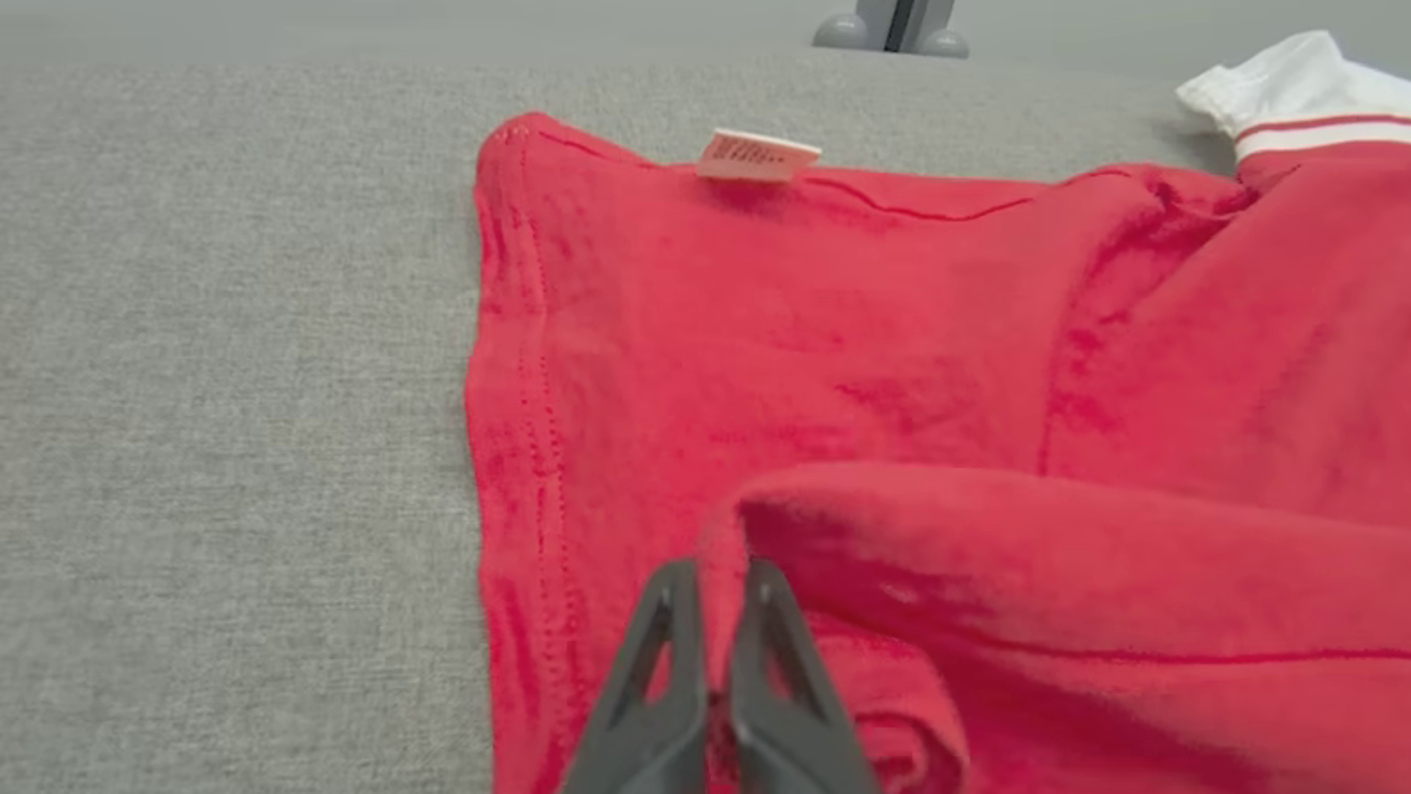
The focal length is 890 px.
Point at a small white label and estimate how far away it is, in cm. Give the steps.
Location: (744, 155)
Opposite edges: (703, 151), (800, 167)
Apparent span = √((800 - 703)² + (167 - 151)²) = 98 px
Real span ≈ 2.5 cm
Depth = focal length × real span / apparent span = 890 × 2.5 / 98 = 22.7 cm
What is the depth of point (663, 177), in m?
0.220
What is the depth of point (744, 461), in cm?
17.6
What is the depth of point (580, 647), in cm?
15.1
